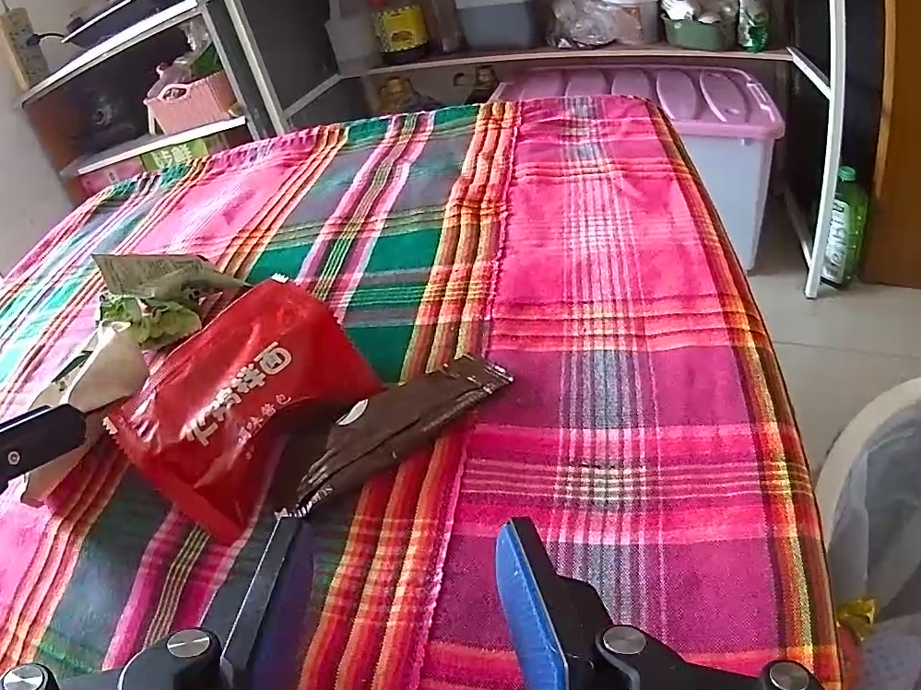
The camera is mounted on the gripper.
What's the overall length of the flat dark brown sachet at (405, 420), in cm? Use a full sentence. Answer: The maximum extent of the flat dark brown sachet at (405, 420) is roughly 8.1 centimetres.
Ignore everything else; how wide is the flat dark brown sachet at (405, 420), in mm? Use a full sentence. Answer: To grasp the flat dark brown sachet at (405, 420), the gripper must open about 23 millimetres.
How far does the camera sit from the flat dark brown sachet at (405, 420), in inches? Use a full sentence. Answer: The flat dark brown sachet at (405, 420) sits 7.3 inches from the camera.
